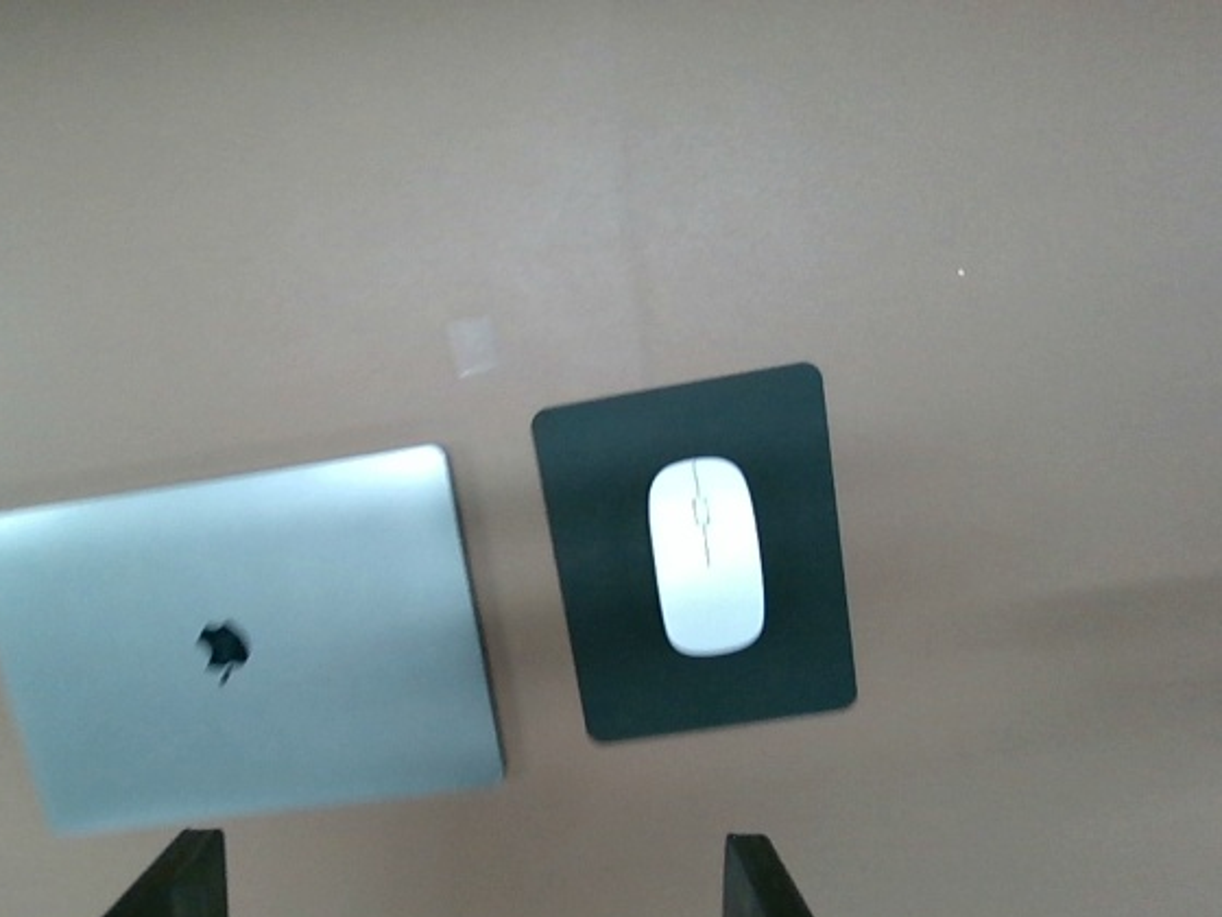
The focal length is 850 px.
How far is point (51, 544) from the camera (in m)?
0.504
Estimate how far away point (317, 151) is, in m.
0.455
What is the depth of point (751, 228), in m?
0.450
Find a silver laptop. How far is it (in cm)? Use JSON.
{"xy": [234, 645], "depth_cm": 51.0}
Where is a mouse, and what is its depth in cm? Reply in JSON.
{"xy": [705, 544], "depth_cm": 48.0}
